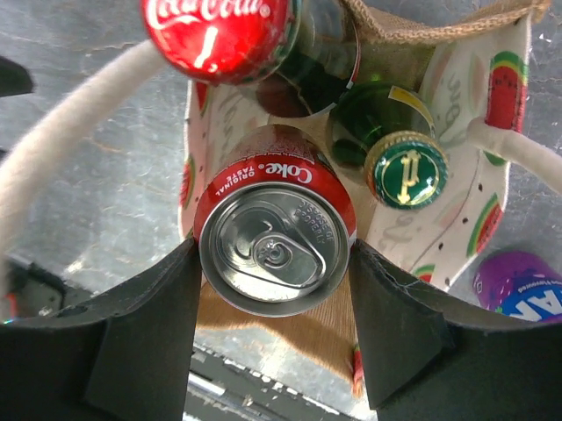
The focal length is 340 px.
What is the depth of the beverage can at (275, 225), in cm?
12.3
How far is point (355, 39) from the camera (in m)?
0.142
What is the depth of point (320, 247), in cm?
12.1
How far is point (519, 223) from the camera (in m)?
0.298
